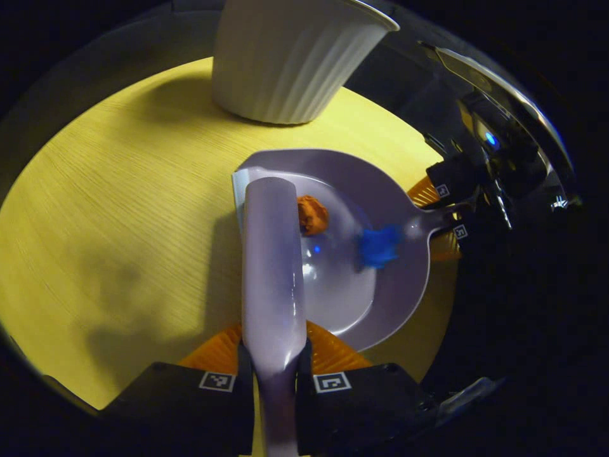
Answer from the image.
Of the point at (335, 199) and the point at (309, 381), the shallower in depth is the point at (309, 381).
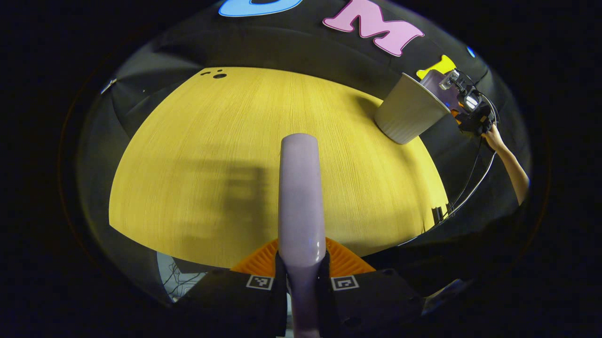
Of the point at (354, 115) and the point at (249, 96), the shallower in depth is the point at (249, 96).
